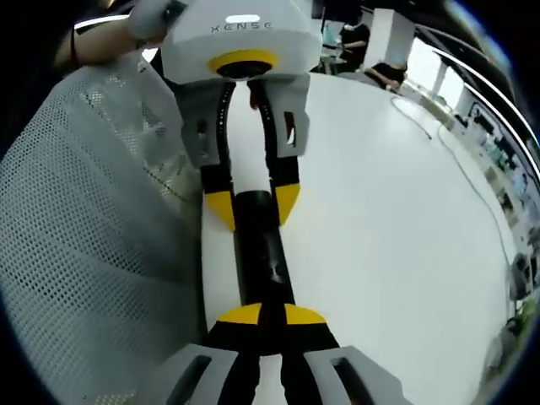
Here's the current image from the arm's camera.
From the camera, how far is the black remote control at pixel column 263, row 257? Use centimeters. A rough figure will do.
14

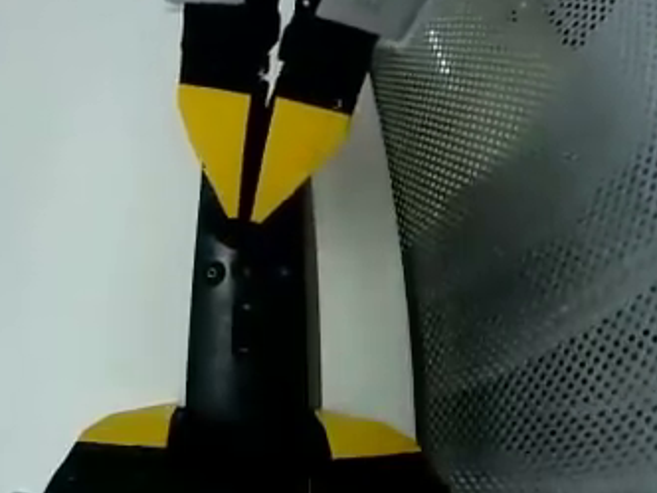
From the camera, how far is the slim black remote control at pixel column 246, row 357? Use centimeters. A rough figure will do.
12

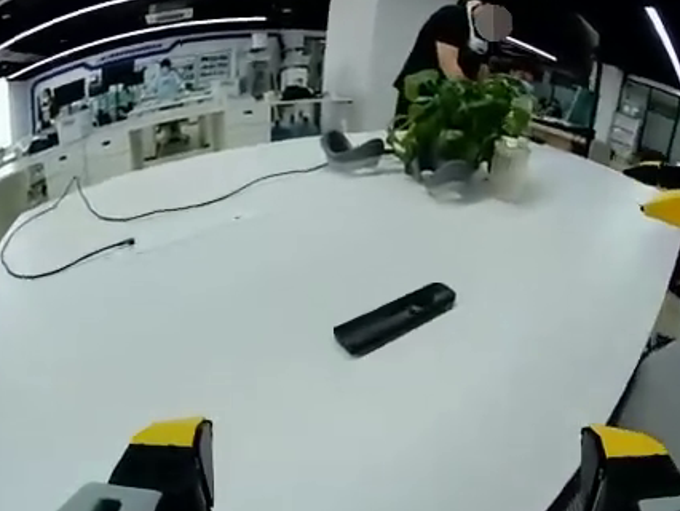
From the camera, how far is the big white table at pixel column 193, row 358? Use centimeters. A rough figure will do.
31

